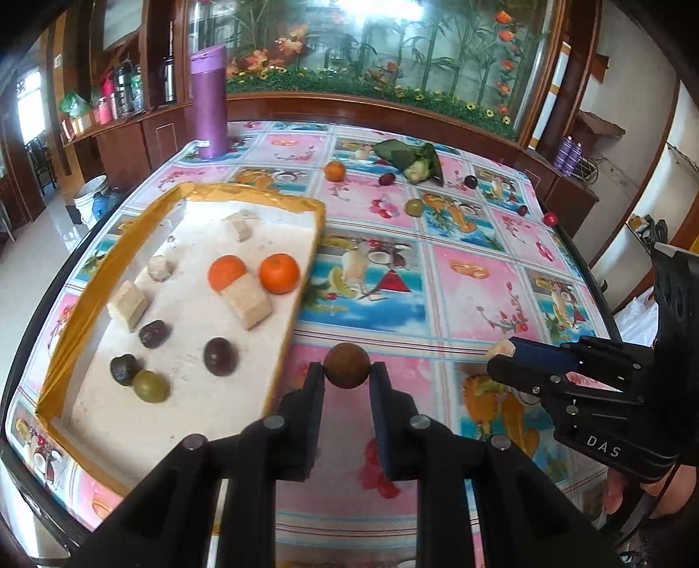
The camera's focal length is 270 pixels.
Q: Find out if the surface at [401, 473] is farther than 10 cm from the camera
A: nope
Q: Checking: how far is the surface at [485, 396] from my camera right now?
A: 19.5 cm
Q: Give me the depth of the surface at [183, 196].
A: 25.4 cm
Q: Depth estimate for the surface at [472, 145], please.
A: 106.1 cm
